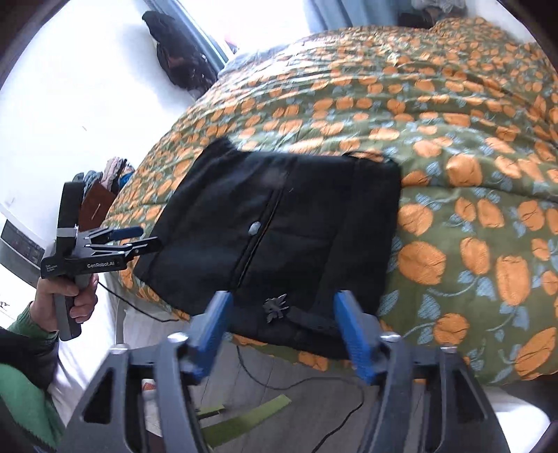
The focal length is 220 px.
the spot at (x=409, y=221) observed depth: 179 mm.
true distance the spot at (x=234, y=67) to the spot at (x=310, y=199): 1444 mm.
camera depth of the spot at (x=354, y=138): 271 mm.
depth to the spot at (x=187, y=353): 68 mm.
nearer to lens (the spot at (x=310, y=199) / the spot at (x=438, y=311)): The spot at (x=438, y=311).
sensor-to-spot at (x=234, y=67) distance: 1060 mm.
est. distance the spot at (x=409, y=221) to the spot at (x=436, y=341): 113 mm.
